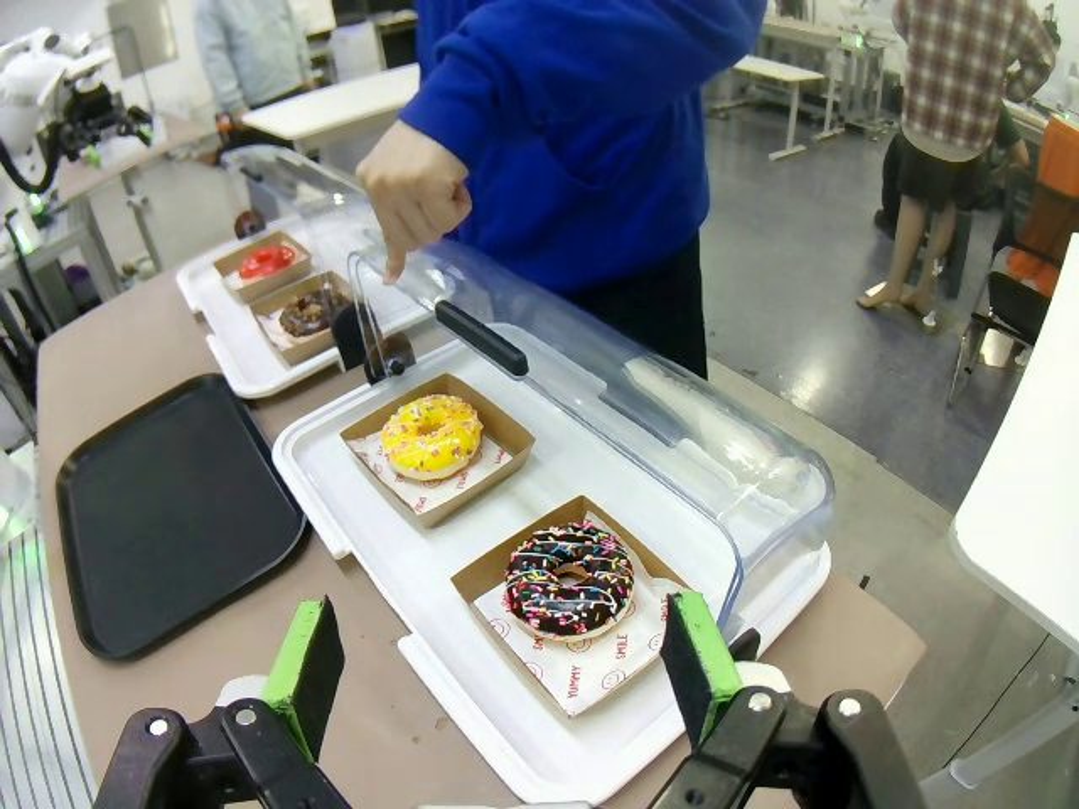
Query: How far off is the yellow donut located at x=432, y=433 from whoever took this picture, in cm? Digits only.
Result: 54.8
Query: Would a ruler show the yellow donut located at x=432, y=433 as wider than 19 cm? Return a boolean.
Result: false
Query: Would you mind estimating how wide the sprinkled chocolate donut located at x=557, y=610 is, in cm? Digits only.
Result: 9.1
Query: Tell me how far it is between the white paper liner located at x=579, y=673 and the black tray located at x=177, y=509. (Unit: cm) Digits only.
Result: 42.9
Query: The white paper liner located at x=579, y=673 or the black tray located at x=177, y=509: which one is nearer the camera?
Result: white paper liner
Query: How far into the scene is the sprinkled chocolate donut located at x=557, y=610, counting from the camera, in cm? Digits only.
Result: 40.8
